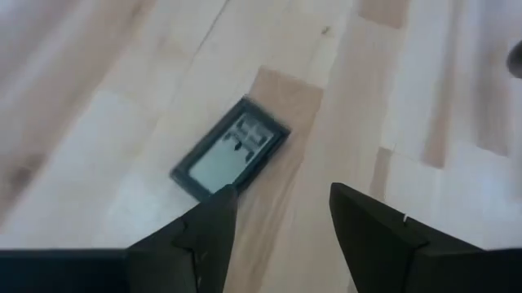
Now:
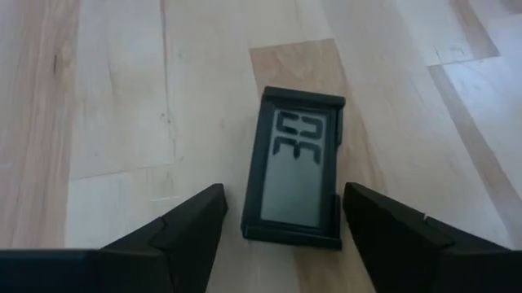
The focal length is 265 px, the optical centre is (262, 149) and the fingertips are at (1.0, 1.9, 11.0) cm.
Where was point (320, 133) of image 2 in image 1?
[261, 143]
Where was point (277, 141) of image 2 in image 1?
[230, 133]
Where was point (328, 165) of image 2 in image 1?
[250, 167]
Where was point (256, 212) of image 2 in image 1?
[186, 169]
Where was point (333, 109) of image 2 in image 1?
[279, 133]
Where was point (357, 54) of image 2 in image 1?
[333, 111]
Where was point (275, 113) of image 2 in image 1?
[242, 115]
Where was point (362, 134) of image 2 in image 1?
[296, 165]
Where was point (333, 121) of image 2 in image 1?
[274, 141]
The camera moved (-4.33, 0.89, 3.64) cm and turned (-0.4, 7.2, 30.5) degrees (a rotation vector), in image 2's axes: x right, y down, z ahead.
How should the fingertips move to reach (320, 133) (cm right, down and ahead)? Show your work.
Match in image 1: (261, 143)
Lens distortion: small
Corrected for the turn = (261, 143) rotated by (0.4, -7.2, -30.5) degrees = (226, 151)
Disparity in x = 226 − 320 = -94 px
Pixels from centre = 226 − 262 = -36 px
Depth = (focal length × move right − pixels from centre × move ahead) / disparity = (265 × (-4.33) − (-36) × 3.64) / (-94) = (-1147.45 − (-131.04)) / (-94) = -1016.41 / (-94) = 10.8 cm
Right of the camera = (x − centre x) × depth / focal length = (320 − 262) × 10.8 / 265 = 2.4 cm
Down from the camera = (y − centre y) × depth / focal length = (133 − 149) × 10.8 / 265 = -0.7 cm
From the fingertips = (right, down, depth) − fingertips = (2.4, -0.7, 10.8) − (1.0, 1.9, 11.0) = (1.4, -2.6, -0.2) cm
If I closed now, would that point be between the fingertips? no
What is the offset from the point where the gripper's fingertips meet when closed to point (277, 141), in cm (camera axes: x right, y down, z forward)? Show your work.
Match in image 1: (230, 133)
Lens distortion: small
Corrected for the turn = (230, 133) rotated by (0.4, -7.2, -30.5) degrees = (193, 159)
Disparity in x = 193 − 277 = -84 px
Pixels from centre = 193 − 262 = -69 px
Depth = (focal length × move right − pixels from centre × move ahead) / disparity = (265 × (-4.33) − (-69) × 3.64) / (-84) = (-1147.45 − (-251.16)) / (-84) = -896.29 / (-84) = 10.7 cm
Right of the camera = (x − centre x) × depth / focal length = (277 − 262) × 10.7 / 265 = 0.6 cm
Down from the camera = (y − centre y) × depth / focal length = (141 − 149) × 10.7 / 265 = -0.3 cm
From the fingertips = (right, down, depth) − fingertips = (0.6, -0.3, 10.7) − (1.0, 1.9, 11.0) = (-0.4, -2.2, -0.3) cm
If I closed now, would that point be between the fingertips? no
